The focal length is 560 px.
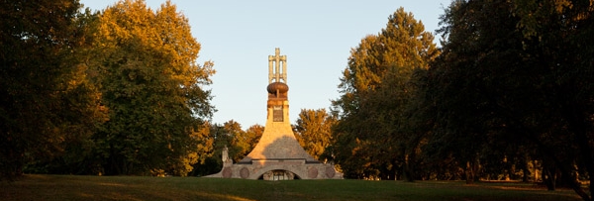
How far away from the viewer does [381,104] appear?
151ft

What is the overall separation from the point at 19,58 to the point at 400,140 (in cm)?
2428

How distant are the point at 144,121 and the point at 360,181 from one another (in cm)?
1545

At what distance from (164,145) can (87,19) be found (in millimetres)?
19609

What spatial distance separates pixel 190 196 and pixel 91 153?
2086 centimetres

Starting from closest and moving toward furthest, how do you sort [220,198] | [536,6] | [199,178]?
1. [536,6]
2. [220,198]
3. [199,178]

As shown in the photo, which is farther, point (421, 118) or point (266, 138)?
point (266, 138)

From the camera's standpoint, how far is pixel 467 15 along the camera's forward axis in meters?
18.1

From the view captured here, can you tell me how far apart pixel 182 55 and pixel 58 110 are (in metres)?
28.6

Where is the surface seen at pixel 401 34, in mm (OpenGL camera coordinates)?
(12185, 7750, -65591)

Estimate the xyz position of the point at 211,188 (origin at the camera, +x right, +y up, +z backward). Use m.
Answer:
(-3.83, -3.94, -24.88)

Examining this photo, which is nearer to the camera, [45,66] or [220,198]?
[45,66]

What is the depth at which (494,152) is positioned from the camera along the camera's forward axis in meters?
21.7

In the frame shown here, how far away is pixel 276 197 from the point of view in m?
21.8

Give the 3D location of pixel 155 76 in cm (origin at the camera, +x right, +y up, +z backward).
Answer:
(-1011, 170, -3963)

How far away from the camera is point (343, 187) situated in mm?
29581

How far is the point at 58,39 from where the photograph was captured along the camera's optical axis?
676 inches

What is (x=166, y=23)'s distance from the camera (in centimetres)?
4800

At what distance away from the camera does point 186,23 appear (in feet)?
165

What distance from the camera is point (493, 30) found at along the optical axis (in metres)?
16.4

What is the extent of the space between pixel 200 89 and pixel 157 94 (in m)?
7.23

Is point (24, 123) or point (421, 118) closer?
point (24, 123)

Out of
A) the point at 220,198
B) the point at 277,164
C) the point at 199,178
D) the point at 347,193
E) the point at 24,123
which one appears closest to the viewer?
the point at 24,123
